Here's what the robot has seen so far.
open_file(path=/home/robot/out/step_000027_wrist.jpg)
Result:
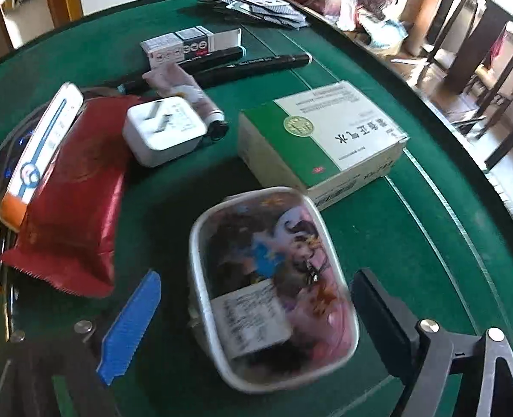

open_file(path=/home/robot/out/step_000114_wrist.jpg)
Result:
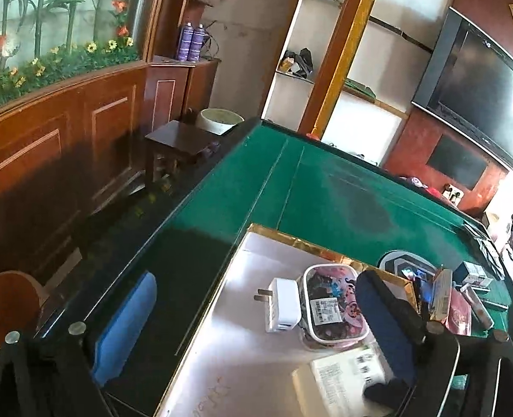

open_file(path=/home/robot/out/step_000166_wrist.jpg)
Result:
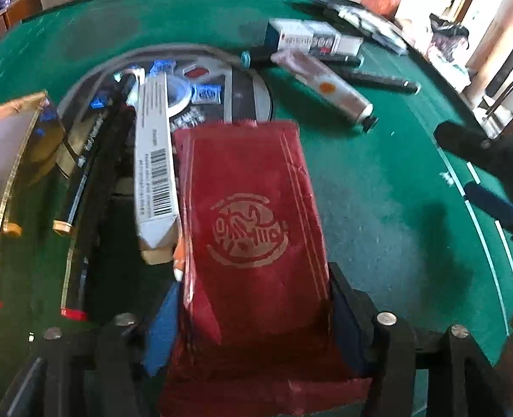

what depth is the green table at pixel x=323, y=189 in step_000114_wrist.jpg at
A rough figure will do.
By my estimate, the green table at pixel x=323, y=189 in step_000114_wrist.jpg is 50 centimetres from the camera.
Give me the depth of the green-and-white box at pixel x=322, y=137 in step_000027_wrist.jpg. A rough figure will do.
The green-and-white box at pixel x=322, y=137 in step_000027_wrist.jpg is at a depth of 15 centimetres.
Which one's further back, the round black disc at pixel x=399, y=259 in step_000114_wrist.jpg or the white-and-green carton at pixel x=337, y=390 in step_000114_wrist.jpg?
Between the round black disc at pixel x=399, y=259 in step_000114_wrist.jpg and the white-and-green carton at pixel x=337, y=390 in step_000114_wrist.jpg, the one lying at greater depth is the round black disc.
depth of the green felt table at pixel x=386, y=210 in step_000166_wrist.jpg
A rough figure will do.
The image puts the green felt table at pixel x=386, y=210 in step_000166_wrist.jpg at a depth of 17 centimetres.
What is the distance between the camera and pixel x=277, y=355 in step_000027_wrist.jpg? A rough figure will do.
In camera coordinates, pixel x=277, y=355 in step_000027_wrist.jpg has a depth of 10 centimetres.
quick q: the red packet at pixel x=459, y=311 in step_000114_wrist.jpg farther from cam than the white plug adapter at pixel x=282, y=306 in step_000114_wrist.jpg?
yes
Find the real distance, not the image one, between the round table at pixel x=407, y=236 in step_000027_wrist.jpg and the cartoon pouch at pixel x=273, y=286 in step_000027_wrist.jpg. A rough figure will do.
Taking depth into account, the round table at pixel x=407, y=236 in step_000027_wrist.jpg and the cartoon pouch at pixel x=273, y=286 in step_000027_wrist.jpg are 12 centimetres apart.
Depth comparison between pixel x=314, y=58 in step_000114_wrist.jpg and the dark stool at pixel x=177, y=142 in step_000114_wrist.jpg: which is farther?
As for pixel x=314, y=58 in step_000114_wrist.jpg and the dark stool at pixel x=177, y=142 in step_000114_wrist.jpg, the farther away is pixel x=314, y=58 in step_000114_wrist.jpg.
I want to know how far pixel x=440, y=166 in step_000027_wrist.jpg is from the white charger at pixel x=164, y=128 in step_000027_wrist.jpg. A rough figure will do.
The distance from pixel x=440, y=166 in step_000027_wrist.jpg to the white charger at pixel x=164, y=128 in step_000027_wrist.jpg is 25 centimetres.
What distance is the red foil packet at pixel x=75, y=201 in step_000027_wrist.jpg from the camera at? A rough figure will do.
The distance between the lens and the red foil packet at pixel x=75, y=201 in step_000027_wrist.jpg is 14 centimetres.
